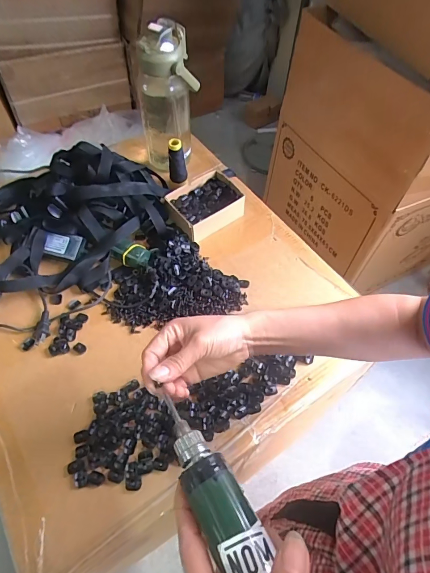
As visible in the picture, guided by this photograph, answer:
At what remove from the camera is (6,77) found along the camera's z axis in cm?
162.9

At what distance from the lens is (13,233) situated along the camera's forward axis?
622 millimetres

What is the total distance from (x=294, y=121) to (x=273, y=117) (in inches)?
42.95

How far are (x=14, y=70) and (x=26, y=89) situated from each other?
0.100 metres

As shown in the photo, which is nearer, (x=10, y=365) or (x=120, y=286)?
(x=10, y=365)

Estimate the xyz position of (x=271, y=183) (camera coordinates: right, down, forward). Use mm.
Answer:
(249, -452, 1548)

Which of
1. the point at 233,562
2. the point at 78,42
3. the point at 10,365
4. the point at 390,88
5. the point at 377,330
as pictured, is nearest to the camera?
the point at 233,562

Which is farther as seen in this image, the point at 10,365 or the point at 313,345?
the point at 10,365

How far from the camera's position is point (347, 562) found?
244 mm

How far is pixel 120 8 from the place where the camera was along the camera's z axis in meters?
1.606

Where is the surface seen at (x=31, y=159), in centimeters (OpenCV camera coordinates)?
(-91.1, -62.9, 175.8)

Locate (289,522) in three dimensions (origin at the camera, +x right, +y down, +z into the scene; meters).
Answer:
(0.086, 0.271, 0.407)

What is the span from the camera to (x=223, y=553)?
0.235 meters

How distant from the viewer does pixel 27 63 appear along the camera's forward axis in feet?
5.174

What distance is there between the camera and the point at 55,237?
2.024 ft

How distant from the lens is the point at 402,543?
193mm

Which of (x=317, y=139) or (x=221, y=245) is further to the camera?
(x=317, y=139)

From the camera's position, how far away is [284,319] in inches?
15.50

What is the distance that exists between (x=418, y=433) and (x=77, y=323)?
134.3cm

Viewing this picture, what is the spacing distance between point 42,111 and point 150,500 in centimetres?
190.1

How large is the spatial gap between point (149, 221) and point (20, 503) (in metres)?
0.461

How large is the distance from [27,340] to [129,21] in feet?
5.655

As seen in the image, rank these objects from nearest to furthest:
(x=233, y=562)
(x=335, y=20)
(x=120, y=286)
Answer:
(x=233, y=562)
(x=120, y=286)
(x=335, y=20)
